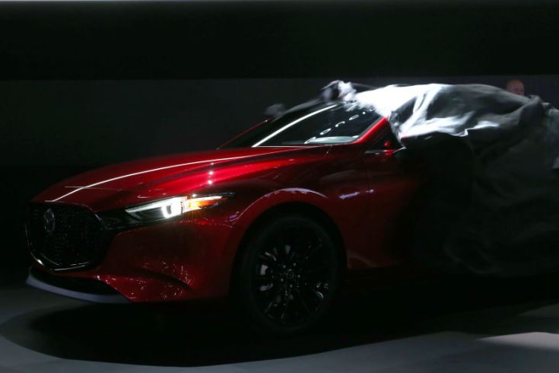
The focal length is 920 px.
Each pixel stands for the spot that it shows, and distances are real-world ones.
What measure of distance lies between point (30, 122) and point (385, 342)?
690 centimetres

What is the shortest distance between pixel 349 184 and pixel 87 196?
1.56m

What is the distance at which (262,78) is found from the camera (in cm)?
1087

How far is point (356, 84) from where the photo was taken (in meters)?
6.97

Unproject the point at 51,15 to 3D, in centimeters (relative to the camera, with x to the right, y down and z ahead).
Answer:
(-264, -197, 1067)

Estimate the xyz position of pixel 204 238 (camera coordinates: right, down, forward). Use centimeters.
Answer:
(-40, 28, 502)

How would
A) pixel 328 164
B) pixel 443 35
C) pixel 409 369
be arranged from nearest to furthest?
1. pixel 409 369
2. pixel 328 164
3. pixel 443 35

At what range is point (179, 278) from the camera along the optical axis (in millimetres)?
4987

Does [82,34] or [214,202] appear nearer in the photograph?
[214,202]

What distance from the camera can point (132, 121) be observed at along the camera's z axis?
36.0 ft

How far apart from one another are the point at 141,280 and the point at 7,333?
1.31 metres

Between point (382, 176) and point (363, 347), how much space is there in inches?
43.3

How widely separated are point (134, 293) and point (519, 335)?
2.34m

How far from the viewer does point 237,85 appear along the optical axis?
1087 centimetres

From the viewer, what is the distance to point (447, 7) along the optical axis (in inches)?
414

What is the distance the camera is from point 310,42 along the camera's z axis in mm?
10782

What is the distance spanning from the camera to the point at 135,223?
5.00 meters

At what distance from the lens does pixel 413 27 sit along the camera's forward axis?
10.7m

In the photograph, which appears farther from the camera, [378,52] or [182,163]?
[378,52]

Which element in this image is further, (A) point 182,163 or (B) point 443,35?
(B) point 443,35

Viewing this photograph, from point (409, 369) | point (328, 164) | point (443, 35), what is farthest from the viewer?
point (443, 35)

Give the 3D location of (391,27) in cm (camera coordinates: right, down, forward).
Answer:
(129, -183, 1067)

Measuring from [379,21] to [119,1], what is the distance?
296 cm
